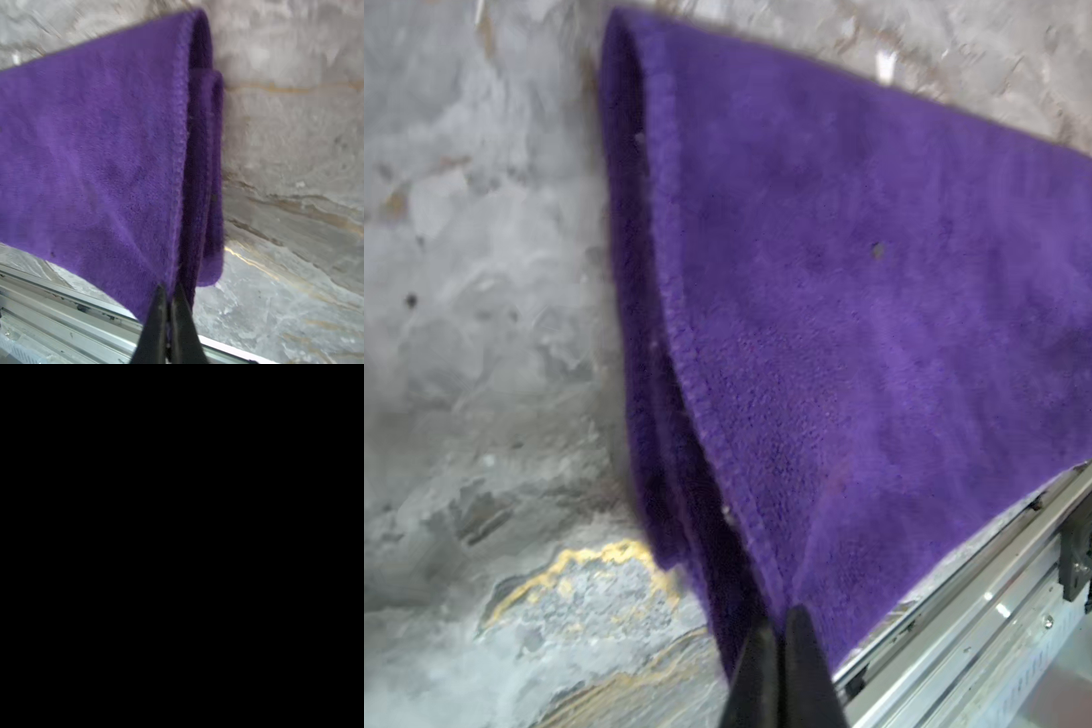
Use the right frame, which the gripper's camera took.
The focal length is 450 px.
depth at the folded purple terry towel @ [883, 275] (metres):
0.153
lateral correction for the folded purple terry towel @ [883, 275]:
right
